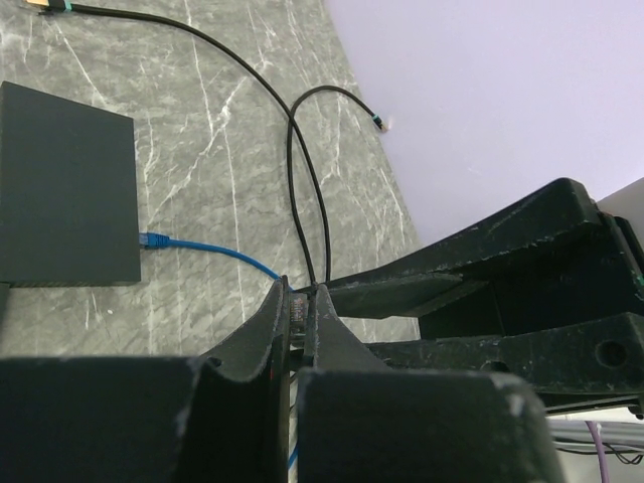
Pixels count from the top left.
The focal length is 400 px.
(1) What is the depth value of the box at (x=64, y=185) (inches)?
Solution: Looks like 12 inches.
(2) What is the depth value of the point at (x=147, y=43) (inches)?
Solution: Looks like 17 inches.
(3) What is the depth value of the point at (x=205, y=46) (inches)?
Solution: Looks like 20 inches.
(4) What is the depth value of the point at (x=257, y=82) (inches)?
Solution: Looks like 22 inches.
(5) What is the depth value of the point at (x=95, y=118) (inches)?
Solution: Looks like 14 inches.
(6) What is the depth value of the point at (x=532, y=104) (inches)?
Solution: Looks like 25 inches.
